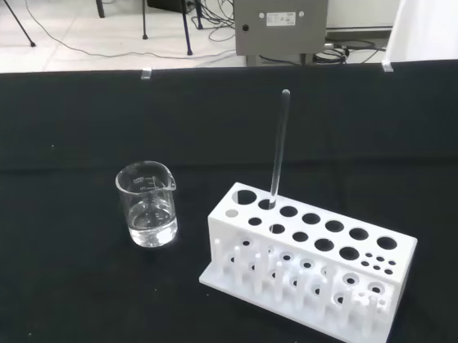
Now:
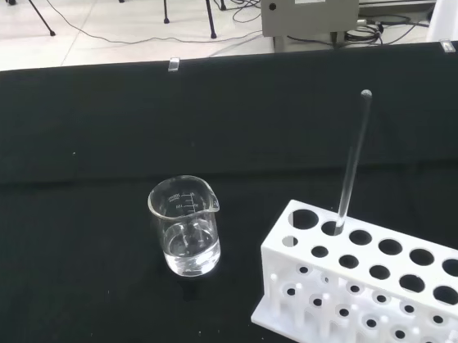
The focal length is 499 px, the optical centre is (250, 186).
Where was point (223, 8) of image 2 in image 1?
[200, 27]
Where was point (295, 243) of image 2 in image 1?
[236, 215]
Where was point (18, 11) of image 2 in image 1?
[0, 21]
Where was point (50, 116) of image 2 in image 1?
[32, 114]
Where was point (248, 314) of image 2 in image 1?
[197, 276]
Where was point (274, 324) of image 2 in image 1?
[218, 284]
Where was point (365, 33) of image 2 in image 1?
[332, 56]
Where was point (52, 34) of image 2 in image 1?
[33, 45]
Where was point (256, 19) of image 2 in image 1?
[231, 39]
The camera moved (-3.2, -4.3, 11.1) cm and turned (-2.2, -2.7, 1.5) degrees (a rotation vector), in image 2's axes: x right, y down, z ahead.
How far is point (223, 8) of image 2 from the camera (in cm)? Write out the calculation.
Same point in image 1: (200, 27)
Lens distortion: small
With the camera's turn undone = (200, 27) rotated by (2.2, 2.7, -1.5) degrees = (219, 7)
Parallax in x = 219 - 223 = -4 px, too small to triangulate
Depth by eye ≈ 286.0 cm
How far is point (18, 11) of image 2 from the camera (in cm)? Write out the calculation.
Same point in image 1: (0, 21)
Lens distortion: small
With the camera's turn undone = (0, 21) rotated by (2.2, 2.7, -1.5) degrees = (21, 10)
Parallax in x = 21 - 18 = 3 px, too small to triangulate
Depth by eye ≈ 301.8 cm
